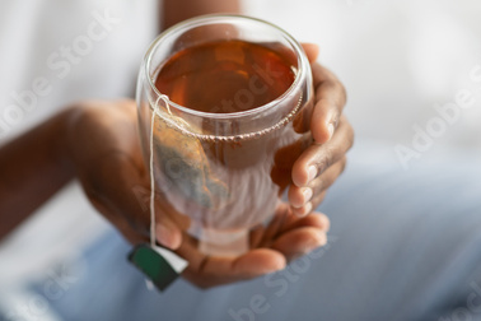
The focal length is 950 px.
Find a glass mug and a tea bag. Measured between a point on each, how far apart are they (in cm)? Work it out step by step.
Glass mug: pixel (223, 124), depth ≈ 43.8 cm
Tea bag: pixel (187, 163), depth ≈ 46.0 cm
Offset in the image plane ≈ 2.6 cm
Depth offset = 46.0 − 43.8 = 2.2 cm
Total distance = √(offset in the image plane² + depth offset²) = √(2.6² + 2.2²) = 3.4 cm
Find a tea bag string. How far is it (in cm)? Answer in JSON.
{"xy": [152, 166], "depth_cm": 48.4}
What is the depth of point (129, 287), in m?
0.65
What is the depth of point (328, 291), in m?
0.60
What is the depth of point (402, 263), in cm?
59.0
